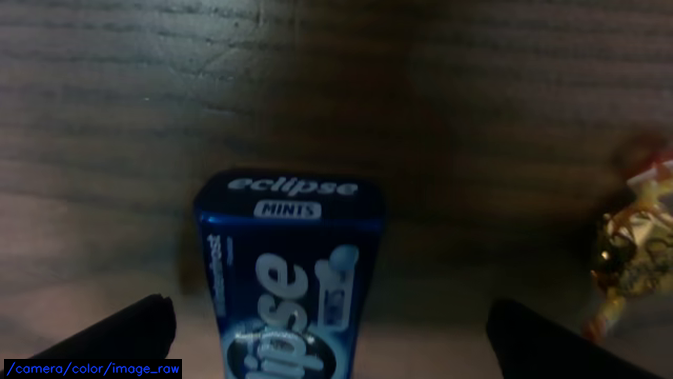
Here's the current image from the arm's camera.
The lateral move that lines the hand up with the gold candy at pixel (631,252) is 6.9 cm right.
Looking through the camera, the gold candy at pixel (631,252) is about 8.0 cm away.
